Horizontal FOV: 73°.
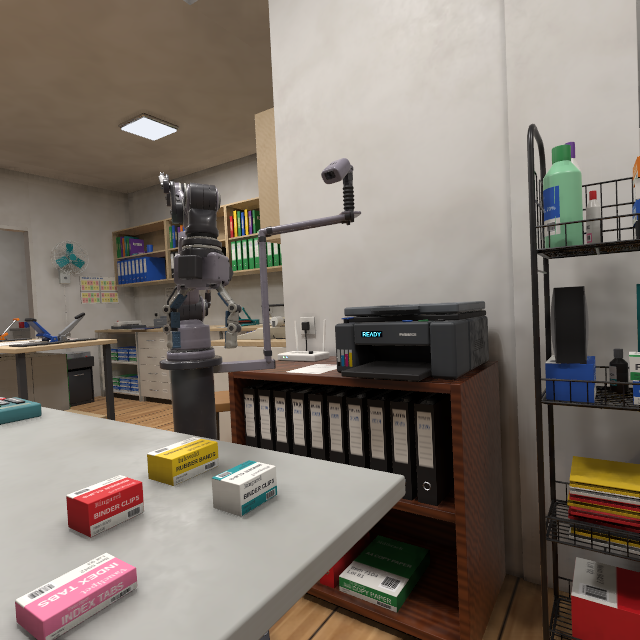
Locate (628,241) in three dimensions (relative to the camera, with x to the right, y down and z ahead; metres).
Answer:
(0.729, -0.185, 1.022)

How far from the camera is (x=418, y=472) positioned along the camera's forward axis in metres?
1.292

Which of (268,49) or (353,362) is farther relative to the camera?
(268,49)

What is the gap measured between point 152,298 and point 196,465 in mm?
5593

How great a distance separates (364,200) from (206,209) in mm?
1261

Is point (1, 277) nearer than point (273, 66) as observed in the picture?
No

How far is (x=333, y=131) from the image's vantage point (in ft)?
6.310

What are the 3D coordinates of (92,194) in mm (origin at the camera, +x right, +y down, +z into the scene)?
(-2948, -1626, 5605)

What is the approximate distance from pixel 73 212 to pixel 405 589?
566.6 centimetres

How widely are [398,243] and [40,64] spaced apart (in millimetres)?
2798

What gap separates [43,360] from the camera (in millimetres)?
3311

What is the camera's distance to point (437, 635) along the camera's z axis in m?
1.258

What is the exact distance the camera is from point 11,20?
7.990 ft

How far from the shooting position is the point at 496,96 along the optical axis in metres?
1.545

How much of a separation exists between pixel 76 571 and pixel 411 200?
1.632 m

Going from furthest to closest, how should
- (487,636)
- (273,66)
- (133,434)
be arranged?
(273,66)
(487,636)
(133,434)

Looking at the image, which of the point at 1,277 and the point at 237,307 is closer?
the point at 237,307

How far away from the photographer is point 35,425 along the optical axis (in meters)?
1.031

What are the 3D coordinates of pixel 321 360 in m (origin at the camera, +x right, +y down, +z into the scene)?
(0.006, 0.171, 1.828)

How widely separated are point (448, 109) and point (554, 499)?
141.7 cm

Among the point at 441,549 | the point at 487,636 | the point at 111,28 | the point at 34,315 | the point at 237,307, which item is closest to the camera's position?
the point at 237,307

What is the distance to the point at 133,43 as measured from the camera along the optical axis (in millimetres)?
2695

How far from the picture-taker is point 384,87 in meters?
1.779
